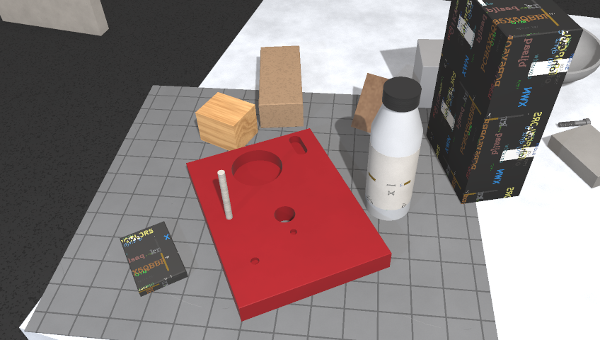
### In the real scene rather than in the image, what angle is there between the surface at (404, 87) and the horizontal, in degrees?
0

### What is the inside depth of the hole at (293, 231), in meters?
0.004

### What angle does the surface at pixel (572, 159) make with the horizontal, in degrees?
89

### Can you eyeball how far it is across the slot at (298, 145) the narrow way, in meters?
0.012

